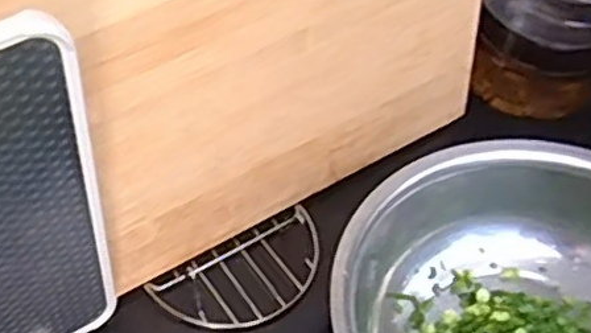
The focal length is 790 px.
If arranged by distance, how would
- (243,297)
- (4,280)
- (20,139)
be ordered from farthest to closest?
(243,297), (4,280), (20,139)

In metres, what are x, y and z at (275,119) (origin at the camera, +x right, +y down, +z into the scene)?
(-0.020, -0.042, 0.734)

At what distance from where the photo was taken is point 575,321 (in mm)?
747

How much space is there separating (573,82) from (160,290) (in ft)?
1.530

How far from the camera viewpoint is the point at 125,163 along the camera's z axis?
2.031 feet

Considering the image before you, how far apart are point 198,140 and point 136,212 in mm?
81

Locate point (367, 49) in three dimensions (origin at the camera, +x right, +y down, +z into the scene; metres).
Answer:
(0.062, -0.106, 0.749)

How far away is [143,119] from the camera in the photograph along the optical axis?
2.005 feet

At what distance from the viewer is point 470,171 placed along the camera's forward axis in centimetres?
76.1

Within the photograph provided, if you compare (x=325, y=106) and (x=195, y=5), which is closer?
(x=195, y=5)

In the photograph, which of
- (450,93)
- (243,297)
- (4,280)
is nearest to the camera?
(4,280)

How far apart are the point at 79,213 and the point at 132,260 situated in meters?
0.137

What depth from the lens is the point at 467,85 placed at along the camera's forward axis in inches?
33.68

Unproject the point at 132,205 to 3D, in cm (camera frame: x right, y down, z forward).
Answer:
(-13.6, 3.2, 65.2)

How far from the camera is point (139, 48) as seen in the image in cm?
57.1

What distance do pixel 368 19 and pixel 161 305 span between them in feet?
1.029

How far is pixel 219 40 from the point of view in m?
0.624

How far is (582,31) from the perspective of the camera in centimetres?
83.8

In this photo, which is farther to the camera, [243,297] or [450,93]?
[450,93]

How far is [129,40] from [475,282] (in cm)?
39.8

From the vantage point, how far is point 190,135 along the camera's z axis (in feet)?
2.181

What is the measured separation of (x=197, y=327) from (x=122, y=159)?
179 millimetres

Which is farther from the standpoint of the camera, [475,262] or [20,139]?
[475,262]
